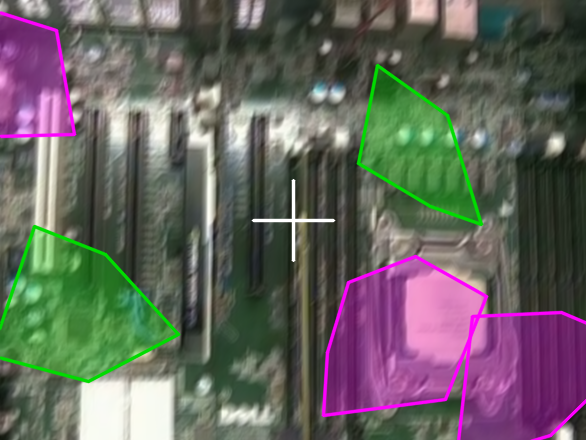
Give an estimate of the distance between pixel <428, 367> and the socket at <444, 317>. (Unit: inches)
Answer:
1.0 inches
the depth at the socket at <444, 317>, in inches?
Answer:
11.5 inches
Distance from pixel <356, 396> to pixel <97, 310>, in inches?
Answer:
5.3 inches
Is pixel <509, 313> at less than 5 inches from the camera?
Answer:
no
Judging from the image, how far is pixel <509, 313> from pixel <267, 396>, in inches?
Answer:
5.3 inches
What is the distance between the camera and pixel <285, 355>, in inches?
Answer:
11.3 inches
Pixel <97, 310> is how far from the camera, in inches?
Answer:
10.9 inches
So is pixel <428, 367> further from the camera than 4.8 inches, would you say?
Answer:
yes
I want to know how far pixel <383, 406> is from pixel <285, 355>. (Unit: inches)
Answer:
2.2 inches
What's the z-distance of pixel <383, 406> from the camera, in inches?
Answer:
11.4 inches
